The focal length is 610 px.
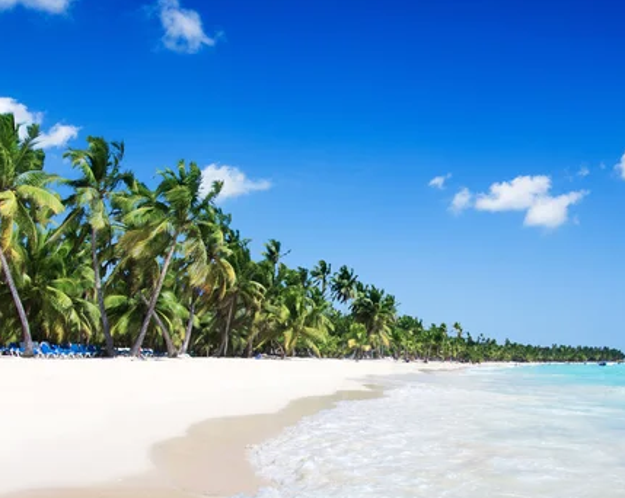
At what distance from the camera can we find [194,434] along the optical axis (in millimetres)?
11166

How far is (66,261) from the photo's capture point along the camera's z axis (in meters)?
36.4

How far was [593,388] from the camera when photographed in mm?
34978

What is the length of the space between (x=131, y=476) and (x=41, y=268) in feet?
85.9

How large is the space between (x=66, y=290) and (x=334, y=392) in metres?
15.3

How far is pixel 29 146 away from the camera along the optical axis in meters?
24.0

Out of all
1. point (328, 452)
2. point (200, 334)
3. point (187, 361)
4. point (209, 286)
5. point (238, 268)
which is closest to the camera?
point (328, 452)

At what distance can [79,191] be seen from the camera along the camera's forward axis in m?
27.8

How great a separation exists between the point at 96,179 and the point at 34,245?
4.08 m

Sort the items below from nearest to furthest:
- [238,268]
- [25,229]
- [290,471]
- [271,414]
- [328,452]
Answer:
[290,471], [328,452], [271,414], [25,229], [238,268]

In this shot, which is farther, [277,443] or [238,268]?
[238,268]

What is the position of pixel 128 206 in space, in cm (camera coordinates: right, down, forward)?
(-908, -213, 3047)

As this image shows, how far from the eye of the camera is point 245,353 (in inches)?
2366

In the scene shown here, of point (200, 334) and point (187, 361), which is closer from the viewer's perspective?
point (187, 361)

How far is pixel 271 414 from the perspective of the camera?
50.3 feet

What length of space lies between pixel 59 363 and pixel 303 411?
8.05 meters

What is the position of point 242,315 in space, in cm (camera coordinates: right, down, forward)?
(-575, 547, 5061)

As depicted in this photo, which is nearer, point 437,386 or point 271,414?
point 271,414

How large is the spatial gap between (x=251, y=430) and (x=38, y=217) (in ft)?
60.9

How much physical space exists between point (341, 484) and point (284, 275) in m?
44.4

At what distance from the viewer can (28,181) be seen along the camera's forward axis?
23.6m

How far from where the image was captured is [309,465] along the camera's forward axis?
8.59m

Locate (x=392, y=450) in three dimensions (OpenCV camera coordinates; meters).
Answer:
(1.32, 3.31, 10.03)
